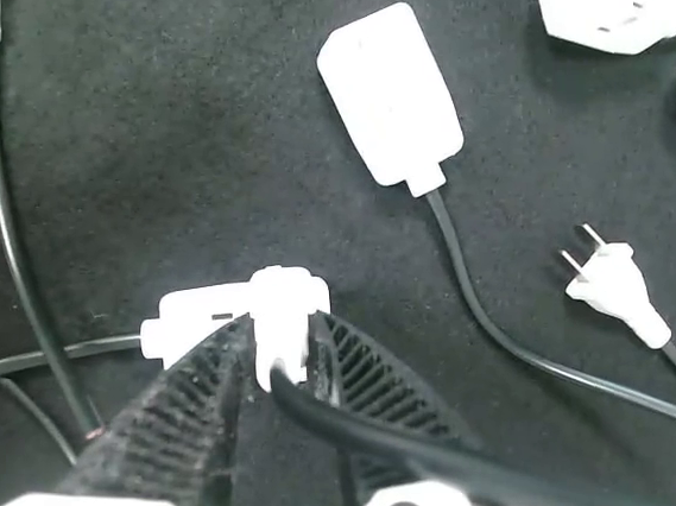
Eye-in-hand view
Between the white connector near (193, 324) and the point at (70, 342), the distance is 4.1 centimetres.
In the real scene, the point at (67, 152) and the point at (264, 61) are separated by 6.9 centimetres, point to point.
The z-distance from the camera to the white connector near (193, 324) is 15.4 centimetres.
